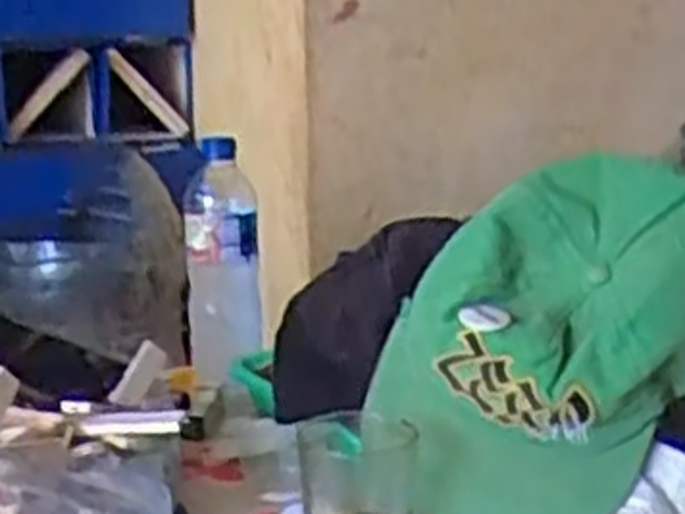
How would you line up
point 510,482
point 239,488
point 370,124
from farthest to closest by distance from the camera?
point 370,124 → point 239,488 → point 510,482

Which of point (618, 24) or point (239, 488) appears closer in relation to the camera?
point (239, 488)

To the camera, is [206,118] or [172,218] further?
[206,118]

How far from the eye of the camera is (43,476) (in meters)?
0.688

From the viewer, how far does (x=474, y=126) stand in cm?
137.3

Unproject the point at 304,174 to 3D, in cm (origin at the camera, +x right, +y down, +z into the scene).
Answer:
(-4.0, -8.8, 130.1)

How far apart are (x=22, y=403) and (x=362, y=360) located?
226mm

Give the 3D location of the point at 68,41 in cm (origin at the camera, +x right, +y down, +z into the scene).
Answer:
(-33.2, -26.1, 147.8)

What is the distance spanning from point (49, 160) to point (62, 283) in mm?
170

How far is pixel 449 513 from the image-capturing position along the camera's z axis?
0.744 meters

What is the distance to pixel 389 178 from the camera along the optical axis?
4.431ft

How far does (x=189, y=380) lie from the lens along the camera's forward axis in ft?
3.489

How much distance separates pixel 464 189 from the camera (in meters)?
1.396

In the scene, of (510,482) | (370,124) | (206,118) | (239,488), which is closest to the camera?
(510,482)

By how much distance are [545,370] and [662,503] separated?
119 mm

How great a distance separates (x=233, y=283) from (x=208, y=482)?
0.269m

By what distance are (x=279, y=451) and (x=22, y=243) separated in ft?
1.534

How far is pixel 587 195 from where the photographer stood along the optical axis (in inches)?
31.45

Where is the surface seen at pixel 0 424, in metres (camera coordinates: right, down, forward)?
(-0.212, 0.104, 0.750)

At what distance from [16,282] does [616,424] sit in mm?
740

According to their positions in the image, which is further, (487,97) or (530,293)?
(487,97)

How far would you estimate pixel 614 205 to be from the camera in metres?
0.794

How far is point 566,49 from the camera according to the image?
1420 millimetres
